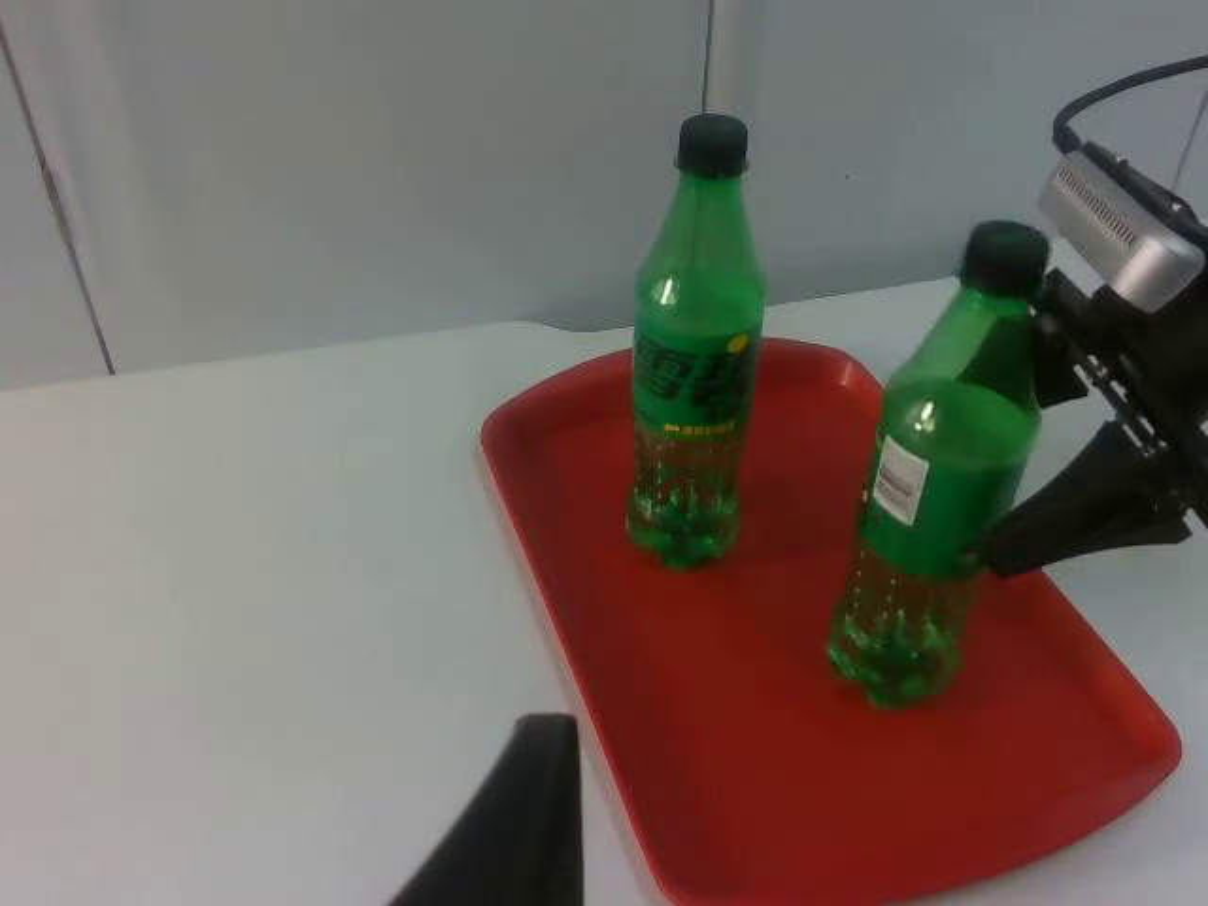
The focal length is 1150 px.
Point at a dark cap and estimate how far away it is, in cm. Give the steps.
Position in the image: (710, 140)
Edges: (680, 145), (746, 145)
Size in the image = 746 - 680 = 66 px
Real size ≈ 2.7 cm
Depth = focal length · real size / size in the image = 1150 · 2.7 / 66 = 47.0 cm
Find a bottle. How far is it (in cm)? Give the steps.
Position in the image: (699, 325)
Edges: (634, 338), (757, 343)
Size in the image = √((757 - 634)² + (343 - 338)²) = 123 px
Real size ≈ 5.7 cm
Depth = focal length · real size / size in the image = 1150 · 5.7 / 123 = 53.3 cm
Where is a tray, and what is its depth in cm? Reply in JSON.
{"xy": [769, 788], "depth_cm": 52.0}
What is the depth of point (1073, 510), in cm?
44.1
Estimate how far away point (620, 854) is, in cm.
49.3
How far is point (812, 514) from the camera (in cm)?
65.8
